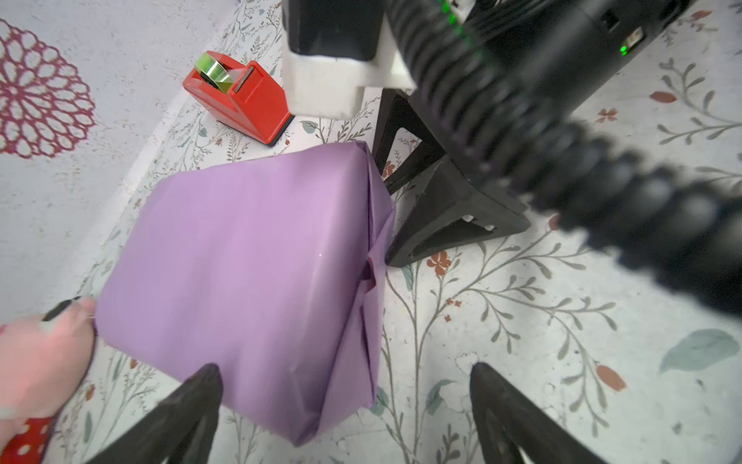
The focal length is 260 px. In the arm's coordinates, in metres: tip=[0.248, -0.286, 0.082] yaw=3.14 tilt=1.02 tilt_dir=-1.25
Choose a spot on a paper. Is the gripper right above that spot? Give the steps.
Paper: at (256, 256)
Where the gripper would land: (406, 376)
Error right in the picture ≈ -0.053 m
Error up in the picture ≈ 0.054 m
Picture right, in the arm's axes = (cos(yaw), sin(yaw)) = (cos(3.14), sin(3.14)) = (-1.000, 0.002)
Picture up, in the arm's axes = (-sin(yaw), cos(yaw)) = (-0.002, -1.000)
Move = error right × picture right + error up × picture up = -0.053 × (-1.000, 0.002) + 0.054 × (-0.002, -1.000) = (0.053, -0.054) m
New position = tip + move = (0.248, -0.286) + (0.053, -0.054) = (0.301, -0.340) m
Length of the move = √(0.053² + (-0.054)²) = 0.076 m
Lined up (within 0.02 m)? 0.076 ≥ 0.02, so no
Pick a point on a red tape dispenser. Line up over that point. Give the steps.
Red tape dispenser: at (236, 92)
Where the gripper would land: (406, 376)
Error right in the picture ≈ -0.129 m
Error up in the picture ≈ 0.241 m
Picture right, in the arm's axes = (cos(yaw), sin(yaw)) = (cos(3.14), sin(3.14)) = (-1.000, 0.002)
Picture up, in the arm's axes = (-sin(yaw), cos(yaw)) = (-0.002, -1.000)
Move = error right × picture right + error up × picture up = -0.129 × (-1.000, 0.002) + 0.241 × (-0.002, -1.000) = (0.129, -0.241) m
New position = tip + move = (0.248, -0.286) + (0.129, -0.241) = (0.377, -0.527) m
Length of the move = √(0.129² + (-0.241)²) = 0.273 m
Lined up before the move (within 0.02 m)? 0.273 ≥ 0.02, so no
